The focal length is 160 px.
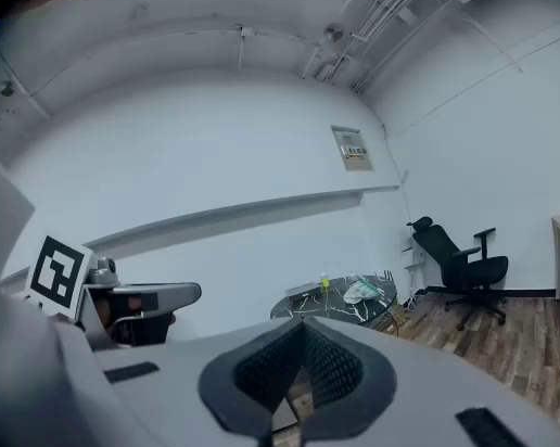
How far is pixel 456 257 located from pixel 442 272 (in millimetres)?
242

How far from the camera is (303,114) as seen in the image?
5.033 ft

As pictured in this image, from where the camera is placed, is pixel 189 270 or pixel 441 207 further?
pixel 441 207

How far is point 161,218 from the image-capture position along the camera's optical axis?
1.043m

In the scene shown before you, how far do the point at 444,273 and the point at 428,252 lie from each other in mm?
282

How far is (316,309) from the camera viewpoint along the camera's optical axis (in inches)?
32.11

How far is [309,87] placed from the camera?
1.674 meters

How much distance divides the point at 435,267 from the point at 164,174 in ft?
9.487

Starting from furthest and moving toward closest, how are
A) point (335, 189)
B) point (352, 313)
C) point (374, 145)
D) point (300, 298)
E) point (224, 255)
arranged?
point (374, 145), point (335, 189), point (224, 255), point (300, 298), point (352, 313)

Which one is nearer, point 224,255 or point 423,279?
point 224,255

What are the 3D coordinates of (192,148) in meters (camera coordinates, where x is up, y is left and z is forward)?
(0.592, 0.692, 1.198)

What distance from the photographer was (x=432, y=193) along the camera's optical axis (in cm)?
137.9

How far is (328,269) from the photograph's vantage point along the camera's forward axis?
1.414m

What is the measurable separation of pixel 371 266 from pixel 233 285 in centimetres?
138.9

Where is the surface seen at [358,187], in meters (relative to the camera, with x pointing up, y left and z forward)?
(0.379, -0.775, 1.509)

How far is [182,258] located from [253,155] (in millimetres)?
956

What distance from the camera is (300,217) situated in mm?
1457

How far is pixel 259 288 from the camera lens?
1.240 m

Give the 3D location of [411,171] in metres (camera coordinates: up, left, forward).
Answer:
(0.676, -1.574, 1.584)

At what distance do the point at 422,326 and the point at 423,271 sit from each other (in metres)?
0.815

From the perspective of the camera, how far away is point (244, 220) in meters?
1.327

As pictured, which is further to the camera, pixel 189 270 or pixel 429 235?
pixel 429 235

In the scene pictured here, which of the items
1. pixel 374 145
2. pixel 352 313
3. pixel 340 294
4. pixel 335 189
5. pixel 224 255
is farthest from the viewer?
pixel 374 145
